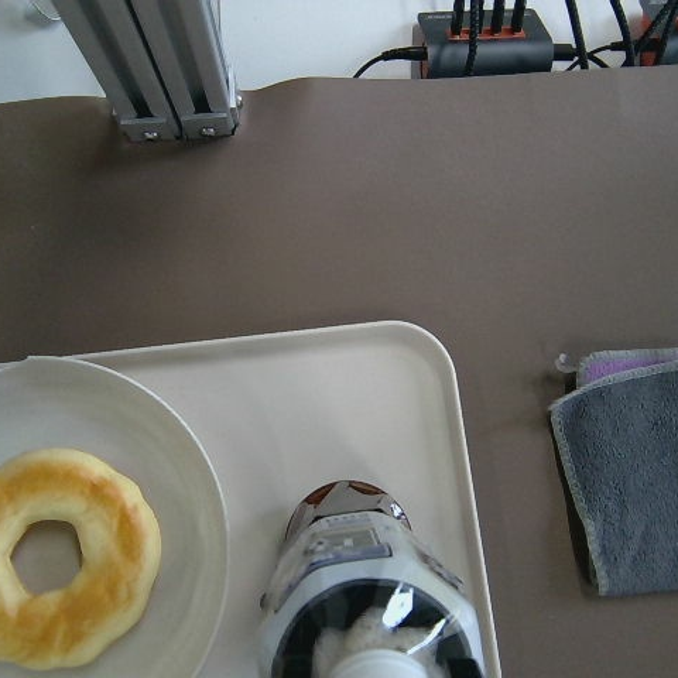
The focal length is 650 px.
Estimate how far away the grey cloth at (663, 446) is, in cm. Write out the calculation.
Physical size ≈ 12.6 cm
Opposite edges: (658, 349), (672, 590)
Size in the image = √((672 − 658)² + (590 − 349)²) = 241 px
Depth = focal length × physical size / size in the image = 650 × 12.6 / 241 = 34.0 cm
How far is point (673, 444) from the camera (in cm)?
35.2
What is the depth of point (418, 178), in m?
0.39
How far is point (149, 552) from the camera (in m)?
0.32
